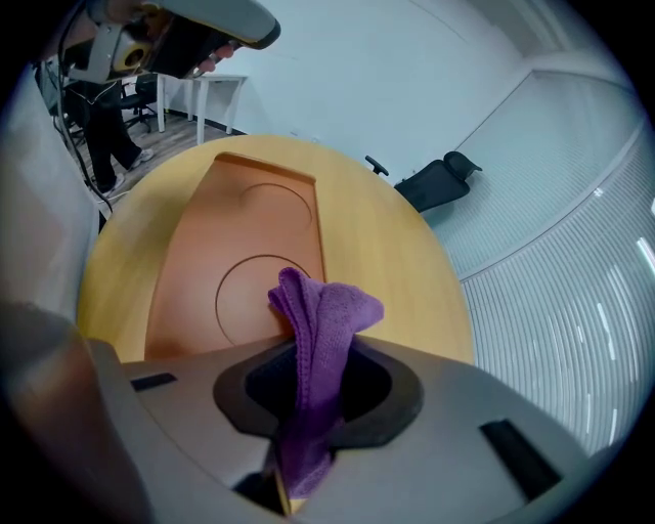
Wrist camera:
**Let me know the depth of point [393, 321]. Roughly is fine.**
26 centimeters

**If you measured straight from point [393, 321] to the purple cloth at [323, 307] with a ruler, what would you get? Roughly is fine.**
23 centimeters

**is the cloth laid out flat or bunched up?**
bunched up

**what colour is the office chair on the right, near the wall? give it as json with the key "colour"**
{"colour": "black"}

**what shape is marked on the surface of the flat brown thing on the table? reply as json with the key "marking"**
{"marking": "circles"}

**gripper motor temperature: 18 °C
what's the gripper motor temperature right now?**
18 °c

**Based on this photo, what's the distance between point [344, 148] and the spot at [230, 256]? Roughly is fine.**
188 centimeters

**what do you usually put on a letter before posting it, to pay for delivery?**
a stamp

